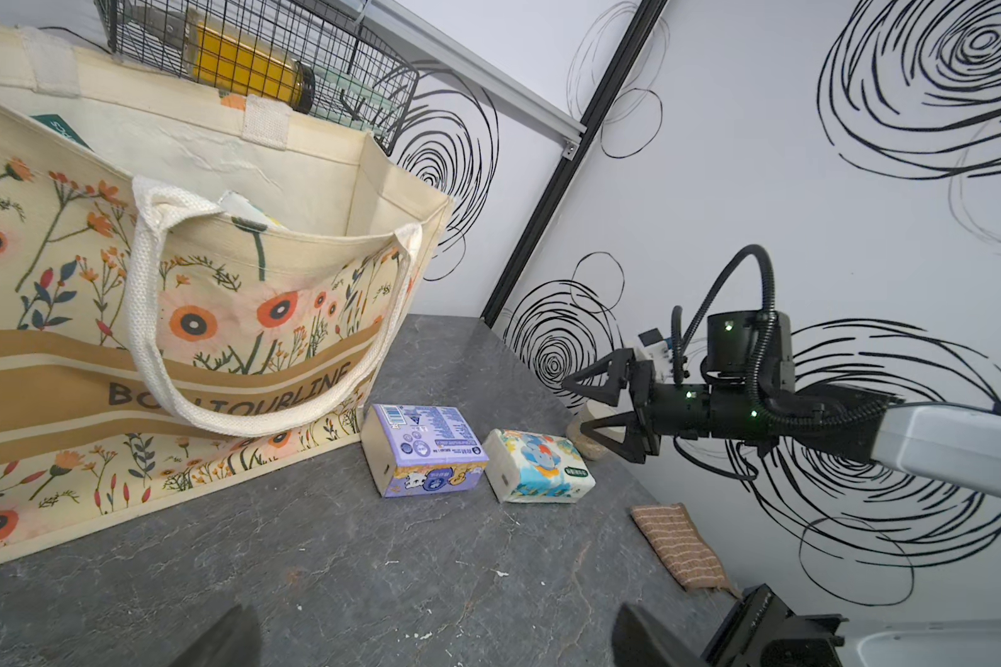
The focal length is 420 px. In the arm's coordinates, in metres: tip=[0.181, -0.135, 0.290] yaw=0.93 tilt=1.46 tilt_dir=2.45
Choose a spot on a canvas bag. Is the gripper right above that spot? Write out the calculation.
Canvas bag: pixel (35, 391)
Spot straight below the gripper: below the picture
Error right in the picture ~ -0.208 m
Error up in the picture ~ 0.169 m
Picture right, in the arm's axes = (cos(yaw), sin(yaw)) = (cos(0.93), sin(0.93)) = (0.598, 0.802)
Picture up, in the arm's axes = (-sin(yaw), cos(yaw)) = (-0.802, 0.598)
Move = error right * picture right + error up * picture up = -0.208 * (0.598, 0.802) + 0.169 * (-0.802, 0.598) = (-0.260, -0.066) m
Goal = tip + move = (0.181, -0.135) + (-0.260, -0.066) = (-0.079, -0.201) m
Length of the move = sqrt((-0.260)**2 + (-0.066)**2) = 0.268 m
Lined up (within 0.02 m)? 0.268 >= 0.02, so no
